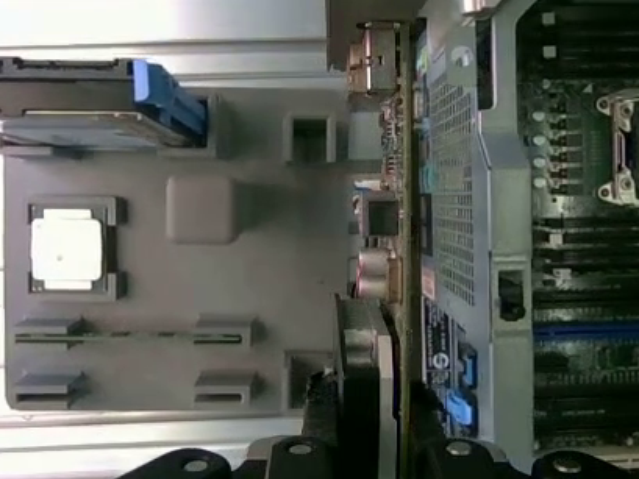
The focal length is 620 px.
**If I'm looking through this camera, how far away is the surface at (191, 384) (centimetres)? Number only.**
40.4

**If I'm looking through this camera, how far away is the surface at (427, 269) (centimetres)? Number only.**
37.4

**If I'm looking through this camera, how far away is the surface at (622, 298) (centimetres)? Number only.**
38.8

